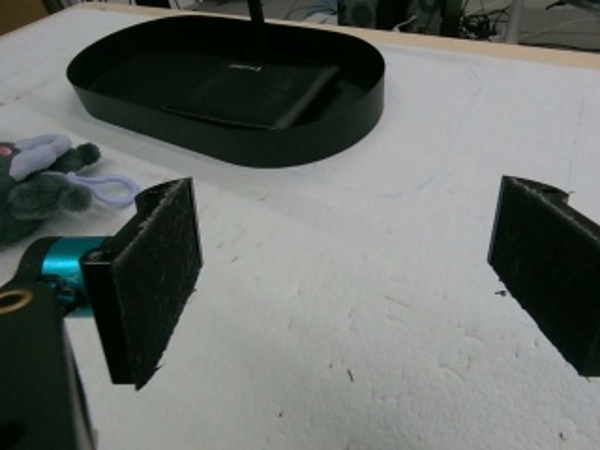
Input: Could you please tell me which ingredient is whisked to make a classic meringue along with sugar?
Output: Egg whites.
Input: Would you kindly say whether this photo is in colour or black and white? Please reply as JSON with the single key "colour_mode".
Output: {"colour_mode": "colour"}
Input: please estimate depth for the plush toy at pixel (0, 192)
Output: The depth is 22.5cm.
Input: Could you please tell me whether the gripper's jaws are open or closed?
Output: They are open.
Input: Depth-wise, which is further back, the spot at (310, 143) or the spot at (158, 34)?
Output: I'd go with the spot at (158, 34).
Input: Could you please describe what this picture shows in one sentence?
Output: A gripper with two black jaws is held over a white surface, with a black oval tray holding a flat black item behind it and a dark fluffy plush toy with a light purple loop at the left.
